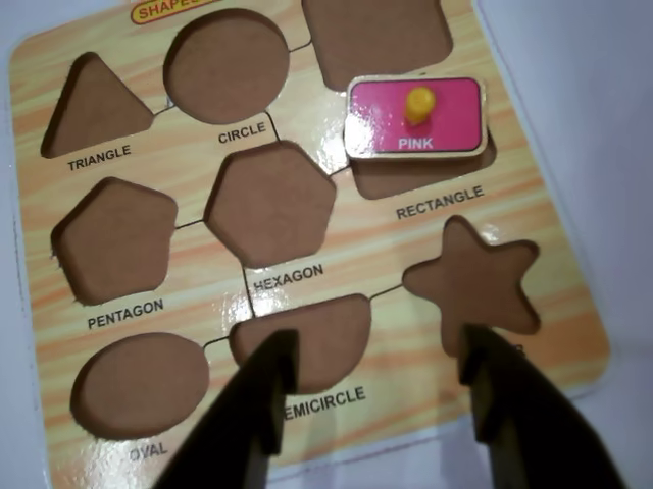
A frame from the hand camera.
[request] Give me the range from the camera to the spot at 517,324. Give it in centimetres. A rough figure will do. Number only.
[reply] 41
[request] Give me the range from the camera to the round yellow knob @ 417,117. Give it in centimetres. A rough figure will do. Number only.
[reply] 43
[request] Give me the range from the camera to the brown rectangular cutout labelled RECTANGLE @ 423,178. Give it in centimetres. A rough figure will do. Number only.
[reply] 44
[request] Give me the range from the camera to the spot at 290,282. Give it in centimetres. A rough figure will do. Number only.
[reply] 43
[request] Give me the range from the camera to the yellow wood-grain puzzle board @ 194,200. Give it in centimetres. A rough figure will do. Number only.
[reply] 46
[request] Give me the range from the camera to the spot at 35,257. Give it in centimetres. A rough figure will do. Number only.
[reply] 47
